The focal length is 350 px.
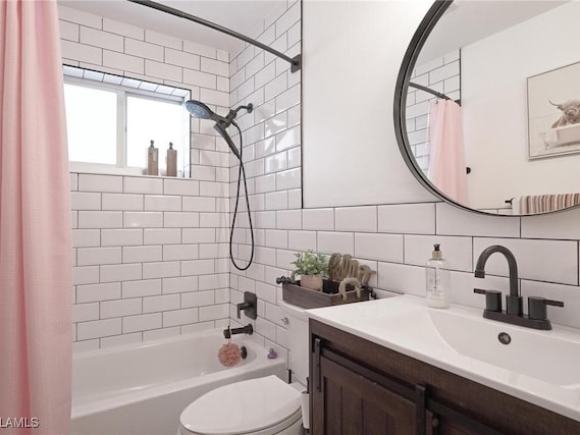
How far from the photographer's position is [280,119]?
2.03m

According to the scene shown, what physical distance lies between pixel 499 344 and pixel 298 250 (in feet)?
3.63

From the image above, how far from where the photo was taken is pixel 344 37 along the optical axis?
5.17 ft

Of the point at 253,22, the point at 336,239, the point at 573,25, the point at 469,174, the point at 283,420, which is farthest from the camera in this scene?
the point at 253,22

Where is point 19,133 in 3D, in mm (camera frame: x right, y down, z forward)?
(-902, -279, 1178)

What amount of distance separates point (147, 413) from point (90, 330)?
88 cm

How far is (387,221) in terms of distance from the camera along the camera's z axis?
1.35 meters

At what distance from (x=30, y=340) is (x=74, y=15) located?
6.39ft

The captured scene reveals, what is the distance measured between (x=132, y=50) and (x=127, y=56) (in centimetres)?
5

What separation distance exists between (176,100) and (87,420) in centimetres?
210

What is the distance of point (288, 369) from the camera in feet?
6.18

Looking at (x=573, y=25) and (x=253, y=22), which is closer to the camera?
(x=573, y=25)

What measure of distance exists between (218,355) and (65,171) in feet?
4.70

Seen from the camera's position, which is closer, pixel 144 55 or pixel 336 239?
pixel 336 239

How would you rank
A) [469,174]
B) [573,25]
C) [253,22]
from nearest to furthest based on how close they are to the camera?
1. [573,25]
2. [469,174]
3. [253,22]

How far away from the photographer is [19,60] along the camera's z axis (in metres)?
1.19

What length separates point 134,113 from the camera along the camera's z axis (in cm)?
252

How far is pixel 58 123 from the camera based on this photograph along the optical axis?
126 cm

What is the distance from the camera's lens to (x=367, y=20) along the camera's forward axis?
1453mm

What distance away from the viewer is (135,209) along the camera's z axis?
90.8 inches

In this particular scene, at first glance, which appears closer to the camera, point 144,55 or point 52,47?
point 52,47

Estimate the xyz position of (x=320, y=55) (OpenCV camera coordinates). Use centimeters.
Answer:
(15, -80, 172)

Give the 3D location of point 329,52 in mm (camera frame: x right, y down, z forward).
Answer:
(190, -786, 1658)
